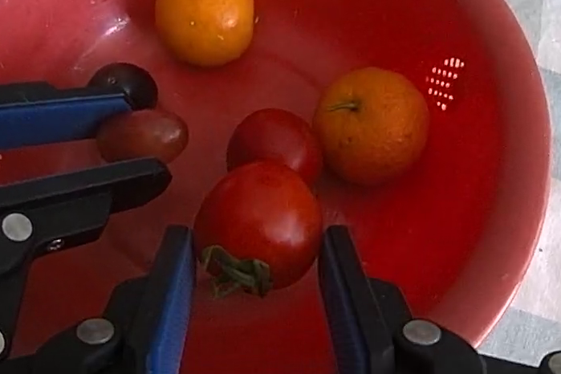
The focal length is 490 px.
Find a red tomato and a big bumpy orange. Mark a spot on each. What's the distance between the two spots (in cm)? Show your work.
Red tomato: pixel (259, 223), depth ~ 11.1 cm
Big bumpy orange: pixel (201, 6), depth ~ 17.3 cm
Difference across the image ~ 6.7 cm
Depth difference = 17.3 - 11.1 = 6.2 cm
Total distance = sqrt(difference across the image**2 + depth difference**2) = sqrt(6.7**2 + 6.2**2) = 9.1 cm
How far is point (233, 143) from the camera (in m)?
0.16
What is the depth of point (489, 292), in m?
0.10
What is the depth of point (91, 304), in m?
0.14
